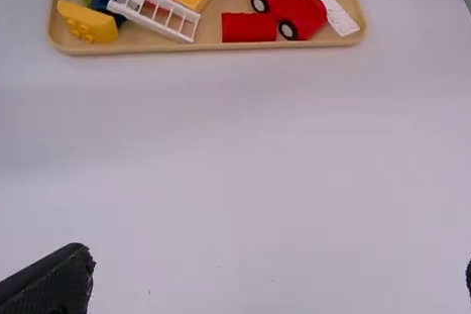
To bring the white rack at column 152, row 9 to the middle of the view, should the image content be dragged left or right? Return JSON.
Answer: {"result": "right"}
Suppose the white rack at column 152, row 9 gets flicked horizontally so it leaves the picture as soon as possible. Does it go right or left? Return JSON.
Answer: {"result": "left"}
